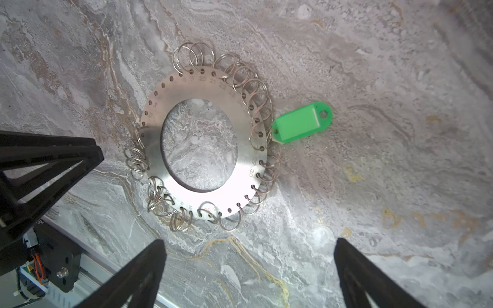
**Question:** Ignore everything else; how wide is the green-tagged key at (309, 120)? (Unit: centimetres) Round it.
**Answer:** 2 cm.

